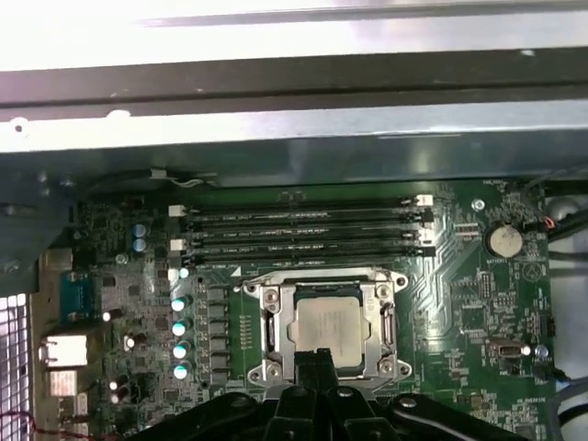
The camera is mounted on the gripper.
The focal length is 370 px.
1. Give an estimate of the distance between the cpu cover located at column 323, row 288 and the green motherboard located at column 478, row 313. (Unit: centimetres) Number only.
10.0
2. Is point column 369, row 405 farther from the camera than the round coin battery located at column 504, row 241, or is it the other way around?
round coin battery located at column 504, row 241
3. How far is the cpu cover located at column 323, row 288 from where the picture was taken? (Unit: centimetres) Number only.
22.6
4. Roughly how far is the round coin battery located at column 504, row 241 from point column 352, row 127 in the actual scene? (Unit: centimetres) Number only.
18.9
